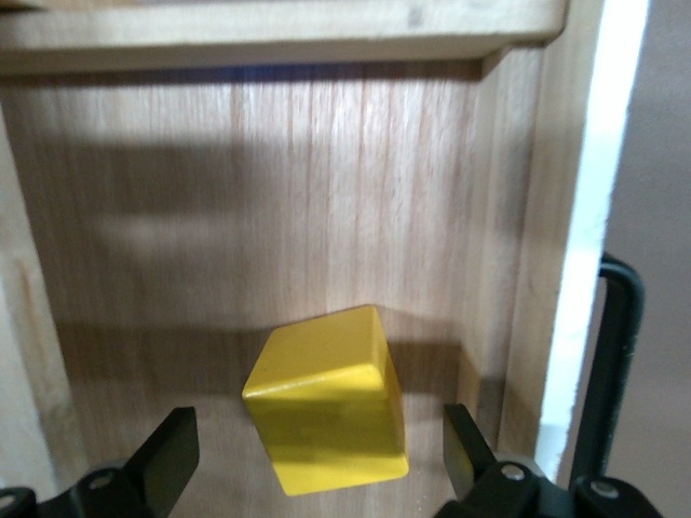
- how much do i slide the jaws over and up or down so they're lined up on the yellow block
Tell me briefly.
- Roughly 0.4 centimeters right and 1.4 centimeters up.
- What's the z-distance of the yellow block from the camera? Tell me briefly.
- Approximately 14.2 centimeters.
